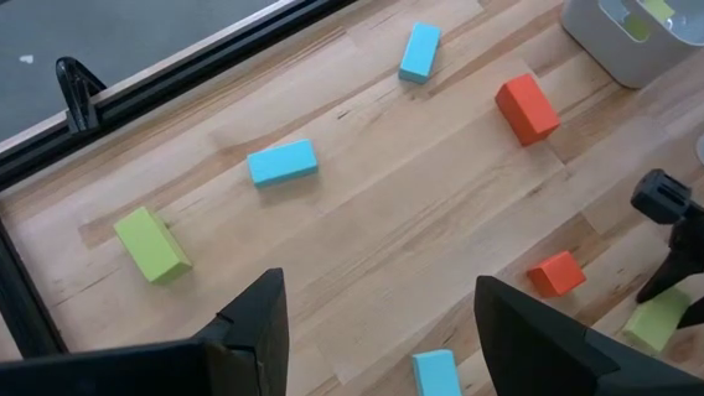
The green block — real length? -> 6.5 centimeters
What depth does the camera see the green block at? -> 32.9 centimeters
